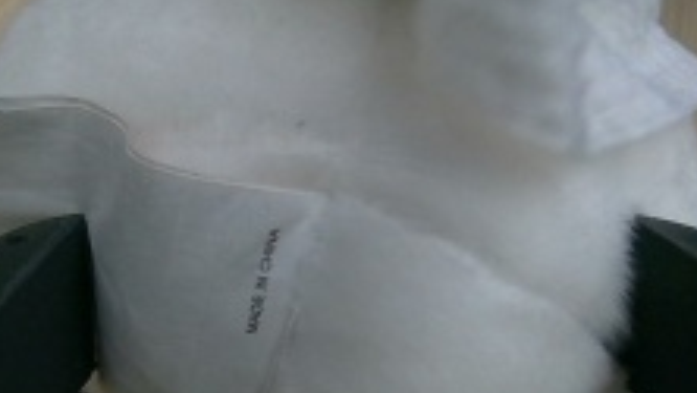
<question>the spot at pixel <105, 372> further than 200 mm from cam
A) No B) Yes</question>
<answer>A</answer>
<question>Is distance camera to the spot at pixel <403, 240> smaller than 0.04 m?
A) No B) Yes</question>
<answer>A</answer>
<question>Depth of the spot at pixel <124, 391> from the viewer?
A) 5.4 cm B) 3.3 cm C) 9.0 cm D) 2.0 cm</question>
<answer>C</answer>
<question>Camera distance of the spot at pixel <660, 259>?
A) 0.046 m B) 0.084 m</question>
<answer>B</answer>
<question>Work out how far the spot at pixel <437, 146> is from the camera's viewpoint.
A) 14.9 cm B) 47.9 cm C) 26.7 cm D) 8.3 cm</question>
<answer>D</answer>
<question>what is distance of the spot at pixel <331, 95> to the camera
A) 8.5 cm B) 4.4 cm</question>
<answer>A</answer>
